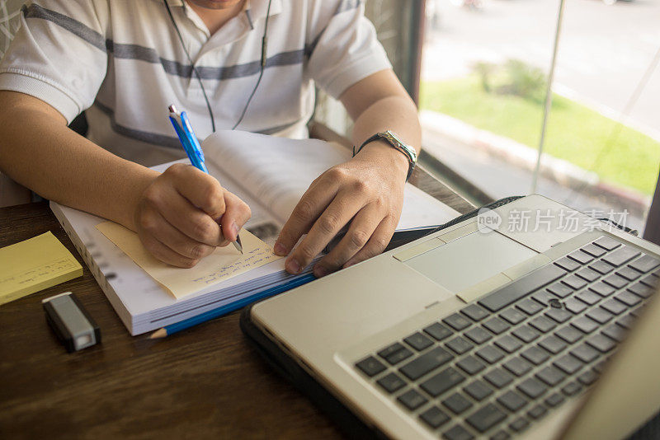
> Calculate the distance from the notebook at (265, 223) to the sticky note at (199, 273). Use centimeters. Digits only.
11.7
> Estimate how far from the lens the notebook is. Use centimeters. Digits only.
88.0
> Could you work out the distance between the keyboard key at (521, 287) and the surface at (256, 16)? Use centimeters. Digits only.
59.0
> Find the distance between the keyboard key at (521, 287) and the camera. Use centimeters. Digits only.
74.0
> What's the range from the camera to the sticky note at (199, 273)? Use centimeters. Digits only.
78.7
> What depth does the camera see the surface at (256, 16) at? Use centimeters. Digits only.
114.4
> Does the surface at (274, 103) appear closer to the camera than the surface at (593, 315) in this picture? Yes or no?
No
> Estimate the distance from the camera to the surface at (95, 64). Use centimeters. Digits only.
106.9
